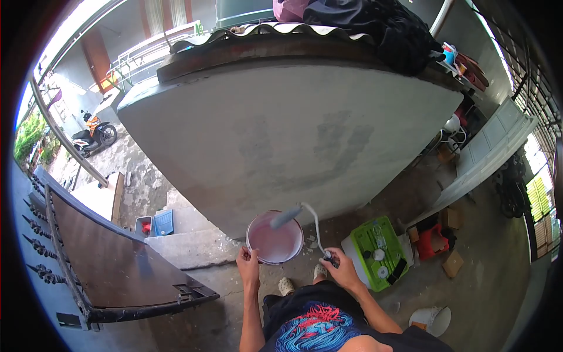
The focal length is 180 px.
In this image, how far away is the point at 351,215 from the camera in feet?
5.35

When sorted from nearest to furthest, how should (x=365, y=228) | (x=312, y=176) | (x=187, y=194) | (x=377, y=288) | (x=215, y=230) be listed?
(x=187, y=194), (x=312, y=176), (x=377, y=288), (x=365, y=228), (x=215, y=230)

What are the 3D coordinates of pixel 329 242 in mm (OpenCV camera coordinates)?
(335, 558, 1496)

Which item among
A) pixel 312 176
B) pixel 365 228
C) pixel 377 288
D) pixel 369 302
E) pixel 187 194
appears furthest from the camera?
pixel 365 228

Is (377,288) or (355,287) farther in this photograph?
(377,288)

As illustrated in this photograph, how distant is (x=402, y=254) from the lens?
3.740 ft

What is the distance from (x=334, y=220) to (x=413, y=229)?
33.59 inches

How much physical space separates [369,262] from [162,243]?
173.6 cm

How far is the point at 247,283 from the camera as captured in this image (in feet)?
1.34

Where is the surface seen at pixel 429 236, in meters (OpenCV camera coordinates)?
(1.305, 0.548, 1.271)

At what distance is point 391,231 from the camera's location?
1229 millimetres

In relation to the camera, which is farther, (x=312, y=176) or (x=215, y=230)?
(x=215, y=230)

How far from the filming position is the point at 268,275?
1.31 meters

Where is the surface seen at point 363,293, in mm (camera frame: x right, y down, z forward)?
(196, 312, 391)

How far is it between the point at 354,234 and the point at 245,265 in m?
1.00

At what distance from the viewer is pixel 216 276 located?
128.0 centimetres

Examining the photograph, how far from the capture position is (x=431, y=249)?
4.096ft

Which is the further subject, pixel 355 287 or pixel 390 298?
pixel 390 298

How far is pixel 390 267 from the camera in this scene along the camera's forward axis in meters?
1.09

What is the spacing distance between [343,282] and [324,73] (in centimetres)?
52.1

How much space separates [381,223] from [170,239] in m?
1.77

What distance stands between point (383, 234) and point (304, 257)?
2.176 feet

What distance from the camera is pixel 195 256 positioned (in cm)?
124.0
